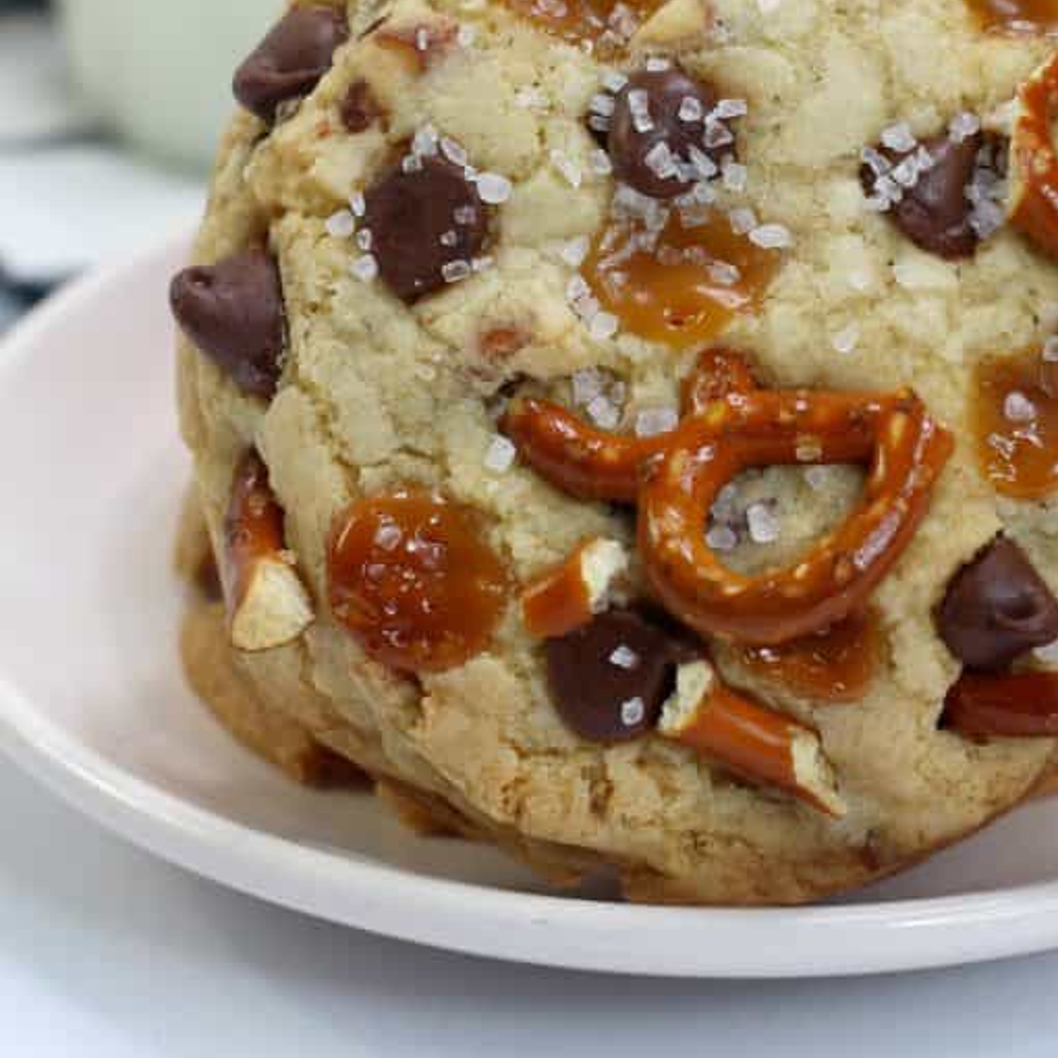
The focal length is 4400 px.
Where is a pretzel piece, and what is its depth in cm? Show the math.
Position in the image: (828, 554)
Edges: (648, 581), (942, 426)
Size in pixels = √((942 - 648)² + (581 - 426)²) = 332 px
Real size ≈ 2.5 cm
Depth = focal length × real size / size in pixels = 4400 × 2.5 / 332 = 33.1 cm
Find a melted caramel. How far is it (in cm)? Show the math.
Position in the image: (679, 274)
Edges: (583, 272), (772, 274)
Size in pixels = √((772 - 583)² + (274 - 272)²) = 189 px
Real size ≈ 1.5 cm
Depth = focal length × real size / size in pixels = 4400 × 1.5 / 189 = 34.9 cm
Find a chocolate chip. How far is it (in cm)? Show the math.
Position in the image: (424, 227)
Edges: (411, 305), (434, 154)
Size in pixels = √((434 - 411)² + (305 - 154)²) = 153 px
Real size ≈ 1.2 cm
Depth = focal length × real size / size in pixels = 4400 × 1.2 / 153 = 34.5 cm
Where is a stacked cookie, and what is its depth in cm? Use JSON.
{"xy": [749, 347], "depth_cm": 34.4}
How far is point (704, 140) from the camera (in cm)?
35.0
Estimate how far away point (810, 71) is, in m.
0.354
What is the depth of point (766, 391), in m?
0.343
